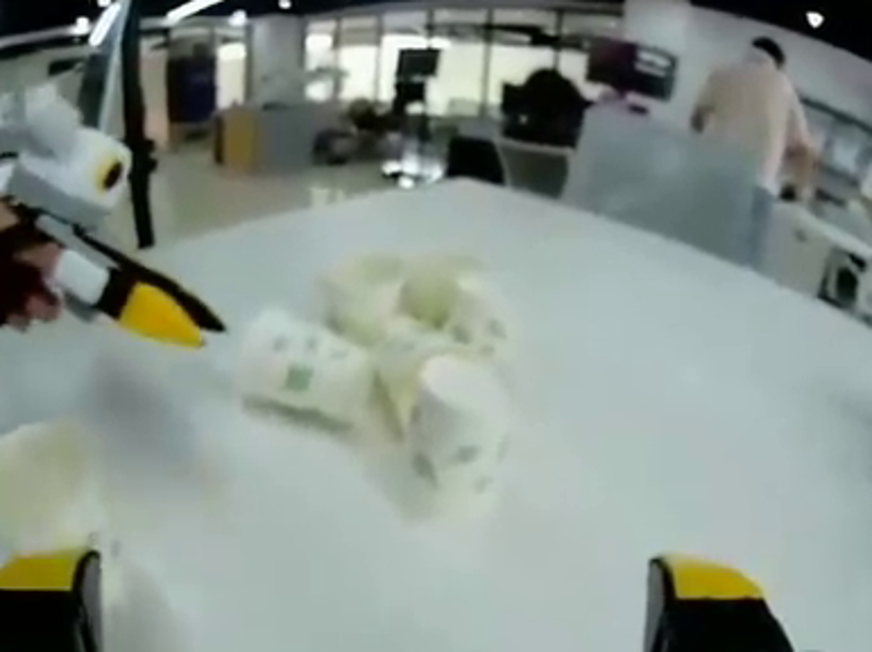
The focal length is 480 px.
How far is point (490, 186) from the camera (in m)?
1.165
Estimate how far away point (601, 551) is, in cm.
24.3
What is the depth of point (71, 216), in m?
0.268
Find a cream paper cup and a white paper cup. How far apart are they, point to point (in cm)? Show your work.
Cream paper cup: pixel (476, 324), depth ≈ 35.0 cm
White paper cup: pixel (361, 290), depth ≈ 36.7 cm
Offset across the image ≈ 9.0 cm
Depth offset = 36.7 - 35.0 = 1.7 cm
Total distance = √(offset across the image² + depth offset²) = √(9.0² + 1.7²) = 9.2 cm
